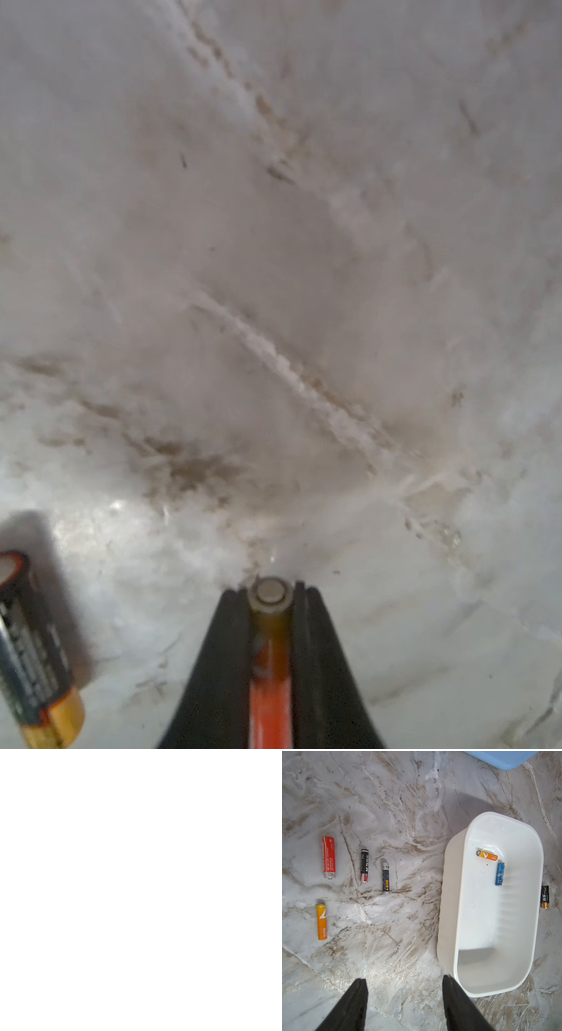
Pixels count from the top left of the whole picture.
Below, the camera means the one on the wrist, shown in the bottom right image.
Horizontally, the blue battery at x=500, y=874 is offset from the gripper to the right.
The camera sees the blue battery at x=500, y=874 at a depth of 29.7cm.
